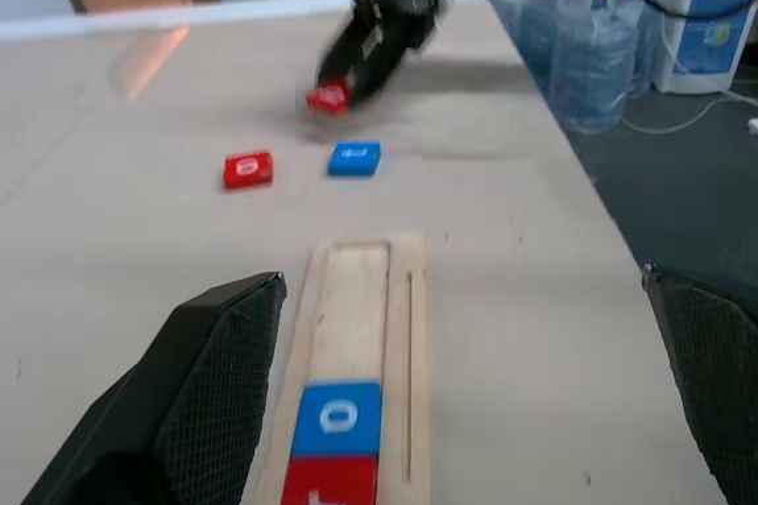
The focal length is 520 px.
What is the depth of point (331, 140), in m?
0.342
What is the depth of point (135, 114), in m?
0.396
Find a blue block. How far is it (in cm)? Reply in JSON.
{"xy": [338, 422], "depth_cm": 18.0}
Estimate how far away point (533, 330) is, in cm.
21.6
